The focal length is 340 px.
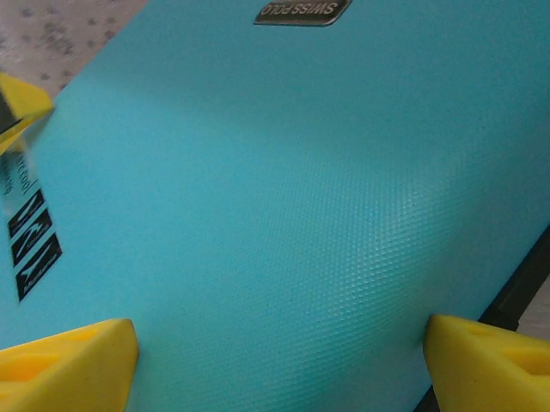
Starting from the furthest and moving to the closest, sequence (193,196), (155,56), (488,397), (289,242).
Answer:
(155,56) → (193,196) → (289,242) → (488,397)

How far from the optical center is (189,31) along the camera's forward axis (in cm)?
20.1

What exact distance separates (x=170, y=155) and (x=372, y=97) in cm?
8.4

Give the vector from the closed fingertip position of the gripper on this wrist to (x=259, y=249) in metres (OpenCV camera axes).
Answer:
(-0.006, -0.023, 0.002)

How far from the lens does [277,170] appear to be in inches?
4.26

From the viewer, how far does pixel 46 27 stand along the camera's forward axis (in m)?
0.502

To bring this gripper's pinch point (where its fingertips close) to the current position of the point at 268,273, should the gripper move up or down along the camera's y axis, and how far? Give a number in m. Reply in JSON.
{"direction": "up", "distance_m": 0.017}

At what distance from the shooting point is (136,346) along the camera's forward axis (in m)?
0.095

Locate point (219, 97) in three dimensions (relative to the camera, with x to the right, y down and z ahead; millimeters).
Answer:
(-24, -47, 145)

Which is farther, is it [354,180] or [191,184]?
[191,184]

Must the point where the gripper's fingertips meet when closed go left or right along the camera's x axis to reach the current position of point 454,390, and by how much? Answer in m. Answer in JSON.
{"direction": "right", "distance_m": 0.041}

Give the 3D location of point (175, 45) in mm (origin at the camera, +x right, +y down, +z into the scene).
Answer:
(-60, -96, 200)

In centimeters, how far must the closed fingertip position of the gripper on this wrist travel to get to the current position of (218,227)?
3.8

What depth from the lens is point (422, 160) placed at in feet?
0.283

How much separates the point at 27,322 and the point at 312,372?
12.3cm

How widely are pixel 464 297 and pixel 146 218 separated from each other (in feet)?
0.370

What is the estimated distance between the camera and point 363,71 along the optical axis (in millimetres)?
112

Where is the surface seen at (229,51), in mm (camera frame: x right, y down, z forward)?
(-23, -76, 163)

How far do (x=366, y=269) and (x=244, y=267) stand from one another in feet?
0.111

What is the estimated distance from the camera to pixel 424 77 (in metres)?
0.099

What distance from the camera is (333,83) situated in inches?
4.57

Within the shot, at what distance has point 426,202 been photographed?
82 mm

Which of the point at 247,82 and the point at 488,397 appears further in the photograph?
the point at 247,82

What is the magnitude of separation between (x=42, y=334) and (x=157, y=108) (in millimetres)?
111

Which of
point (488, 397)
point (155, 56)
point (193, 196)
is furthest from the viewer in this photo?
point (155, 56)

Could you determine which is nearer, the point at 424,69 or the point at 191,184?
the point at 424,69

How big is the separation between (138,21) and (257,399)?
29.7 centimetres
